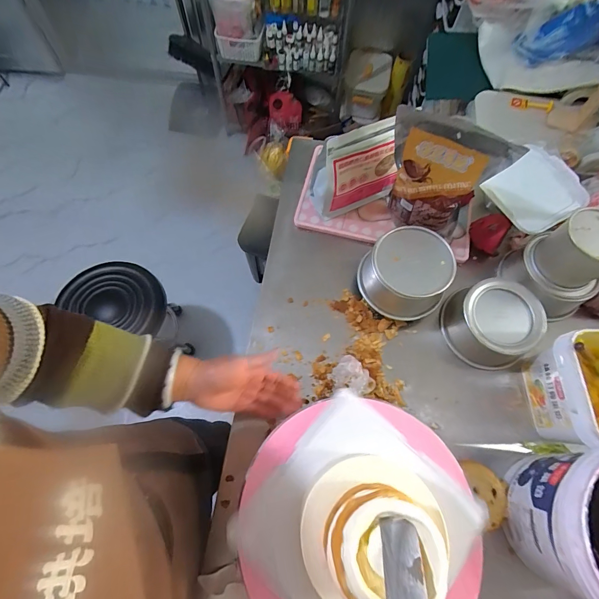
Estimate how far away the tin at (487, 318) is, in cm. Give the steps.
Edge pixels: (439, 324), (547, 324)
Physical size: about 19.3 cm
Size in pixels = 547 - 439 = 108 px
Focal length: about 350 px
Depth = focal length * physical size / size in pixels = 350 * 19.3 / 108 = 62.5 cm
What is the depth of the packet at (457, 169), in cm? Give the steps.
Edge pixels: (397, 110), (527, 150)
Physical size: about 23.5 cm
Size in pixels = sqrt((527 - 397)^2 + (150 - 110)^2) = 136 px
Depth = focal length * physical size / size in pixels = 350 * 23.5 / 136 = 60.5 cm
